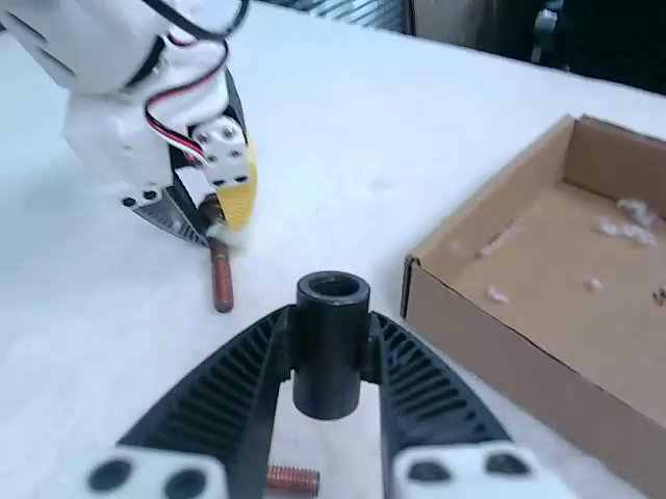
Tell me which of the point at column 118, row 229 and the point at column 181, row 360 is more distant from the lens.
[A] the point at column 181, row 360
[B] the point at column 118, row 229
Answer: B
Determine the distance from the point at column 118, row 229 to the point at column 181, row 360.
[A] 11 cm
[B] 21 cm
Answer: A
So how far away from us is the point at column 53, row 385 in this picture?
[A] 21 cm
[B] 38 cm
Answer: A
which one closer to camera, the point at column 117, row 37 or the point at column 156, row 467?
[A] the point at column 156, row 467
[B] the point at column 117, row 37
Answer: A
